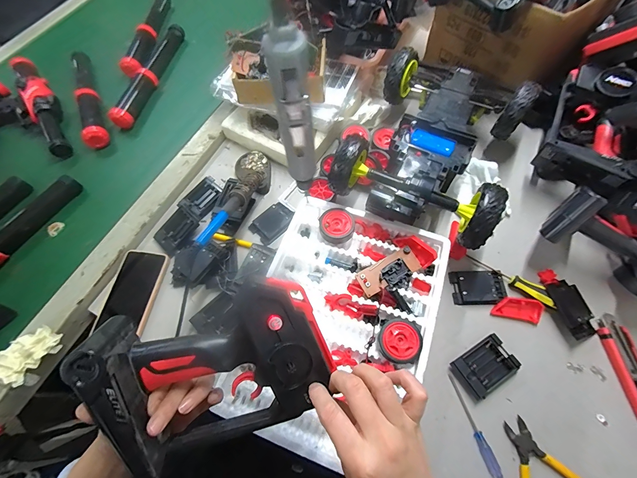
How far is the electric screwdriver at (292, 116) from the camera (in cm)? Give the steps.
Edges: (273, 26), (308, 189)
Actual size parallel to the image plane ≈ 15.8 cm
Apparent size = √((308 - 273)² + (189 - 26)²) = 167 px
Focal length ≈ 300 px
Distance from the camera = focal length · actual size / apparent size = 300 · 15.8 / 167 = 28.4 cm
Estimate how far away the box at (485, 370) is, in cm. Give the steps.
Edges: (456, 378), (502, 342)
Actual size parallel to the image plane ≈ 8.2 cm
Apparent size = √((502 - 456)² + (378 - 342)²) = 58 px
Distance from the camera = focal length · actual size / apparent size = 300 · 8.2 / 58 = 42.4 cm
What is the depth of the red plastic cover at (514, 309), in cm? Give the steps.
Edges: (493, 306), (541, 316)
Actual size parallel to the image plane ≈ 7.3 cm
Apparent size = √((541 - 493)² + (316 - 306)²) = 49 px
Distance from the camera = focal length · actual size / apparent size = 300 · 7.3 / 49 = 44.7 cm
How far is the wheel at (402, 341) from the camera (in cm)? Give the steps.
Edges: (399, 317), (399, 364)
Actual size parallel to the image plane ≈ 6.4 cm
Apparent size = 364 - 317 = 47 px
Distance from the camera = focal length · actual size / apparent size = 300 · 6.4 / 47 = 40.9 cm
